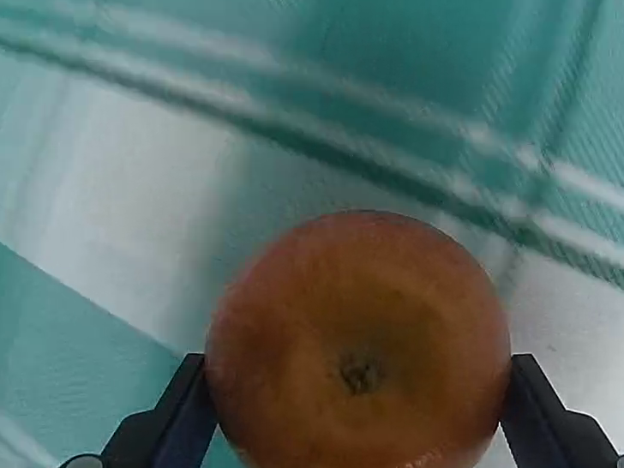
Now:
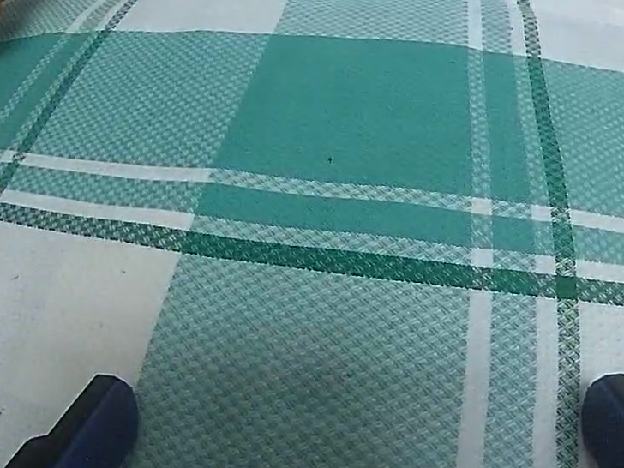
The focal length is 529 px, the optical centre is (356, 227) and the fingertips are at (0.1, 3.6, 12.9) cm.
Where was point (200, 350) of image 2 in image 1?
out of view
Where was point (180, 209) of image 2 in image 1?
out of view
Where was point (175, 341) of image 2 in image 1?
out of view
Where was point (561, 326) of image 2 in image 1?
out of view
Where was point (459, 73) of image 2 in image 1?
out of view
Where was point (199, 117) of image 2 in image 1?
out of view
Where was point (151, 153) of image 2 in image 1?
out of view
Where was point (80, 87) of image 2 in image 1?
[600, 68]
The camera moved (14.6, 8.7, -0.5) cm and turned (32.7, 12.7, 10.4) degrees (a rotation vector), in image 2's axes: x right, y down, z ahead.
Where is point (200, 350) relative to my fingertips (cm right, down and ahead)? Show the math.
In image 1: out of view, so can't triangulate
Estimated depth ≈ 11.8 cm
Right of the camera ≈ -3.7 cm
Down from the camera ≈ 2.9 cm
Offset = (right, down, depth) - fingertips = (-3.7, 2.9, 11.8) - (0.1, 3.6, 12.9) = (-3.8, -0.7, -1.1) cm
Would closing now pinch that exact spot? maybe
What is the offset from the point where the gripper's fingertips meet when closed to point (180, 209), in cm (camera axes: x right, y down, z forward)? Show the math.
In image 1: out of view, so can't triangulate
Estimated depth ≈ 14.2 cm
Right of the camera ≈ -4.9 cm
Down from the camera ≈ -0.5 cm
Offset = (right, down, depth) - fingertips = (-4.9, -0.5, 14.2) - (0.1, 3.6, 12.9) = (-5.0, -4.1, 1.3) cm
Would closing now pinch that exact spot? no
